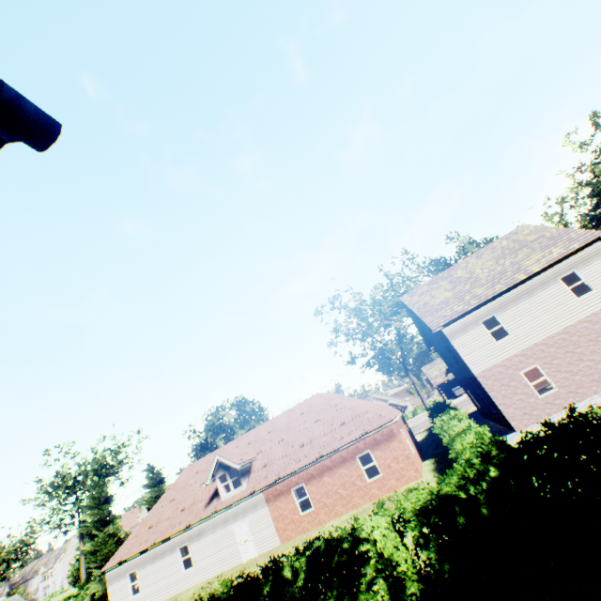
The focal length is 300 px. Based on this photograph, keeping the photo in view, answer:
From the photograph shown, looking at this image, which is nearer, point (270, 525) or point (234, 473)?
point (270, 525)

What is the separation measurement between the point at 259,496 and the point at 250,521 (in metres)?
1.72

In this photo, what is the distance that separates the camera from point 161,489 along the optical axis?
3269 centimetres

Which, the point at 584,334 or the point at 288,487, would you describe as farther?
the point at 288,487

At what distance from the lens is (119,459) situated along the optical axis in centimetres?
5144

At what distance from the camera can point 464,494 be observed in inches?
258

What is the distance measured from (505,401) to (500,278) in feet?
25.6

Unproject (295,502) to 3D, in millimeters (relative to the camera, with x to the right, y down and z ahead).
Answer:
(-341, 13364, 19844)

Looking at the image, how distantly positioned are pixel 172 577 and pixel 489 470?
83.2ft

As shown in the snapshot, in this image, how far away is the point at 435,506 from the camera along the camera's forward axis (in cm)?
688

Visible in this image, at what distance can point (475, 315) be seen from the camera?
19.0m

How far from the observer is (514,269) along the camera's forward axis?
19766 millimetres

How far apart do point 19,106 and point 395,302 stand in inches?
1442

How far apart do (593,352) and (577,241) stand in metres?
6.72

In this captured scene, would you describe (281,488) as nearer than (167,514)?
Yes

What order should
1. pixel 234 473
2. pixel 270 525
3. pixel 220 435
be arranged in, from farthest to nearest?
pixel 220 435 > pixel 234 473 > pixel 270 525

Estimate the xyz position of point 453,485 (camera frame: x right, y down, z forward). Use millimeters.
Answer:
(3545, 4308, 6980)

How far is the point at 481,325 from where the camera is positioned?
1873 centimetres

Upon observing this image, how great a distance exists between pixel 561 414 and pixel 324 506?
14496 mm

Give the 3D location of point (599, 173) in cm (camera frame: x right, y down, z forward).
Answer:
(3075, -1308, 3089)

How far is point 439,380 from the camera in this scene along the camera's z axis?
5956 centimetres

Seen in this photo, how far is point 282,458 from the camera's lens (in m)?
21.9

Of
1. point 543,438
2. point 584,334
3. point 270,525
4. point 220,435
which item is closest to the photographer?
point 543,438
